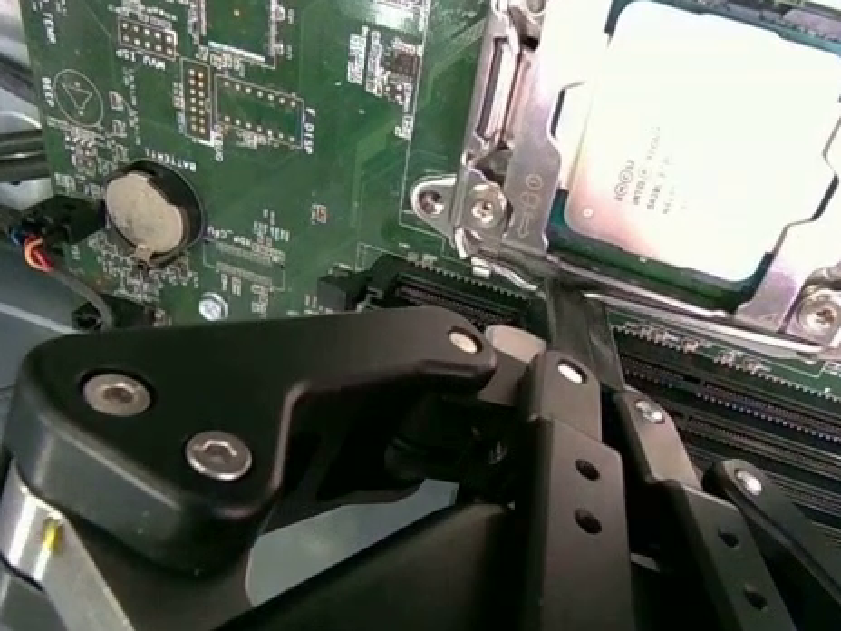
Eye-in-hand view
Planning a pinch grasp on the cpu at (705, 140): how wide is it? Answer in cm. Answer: About 4.5 centimeters.
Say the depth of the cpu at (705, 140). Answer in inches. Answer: About 4.9 inches.
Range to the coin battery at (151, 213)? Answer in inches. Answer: About 6.5 inches.
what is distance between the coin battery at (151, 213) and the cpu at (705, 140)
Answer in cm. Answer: About 12.4 centimeters.
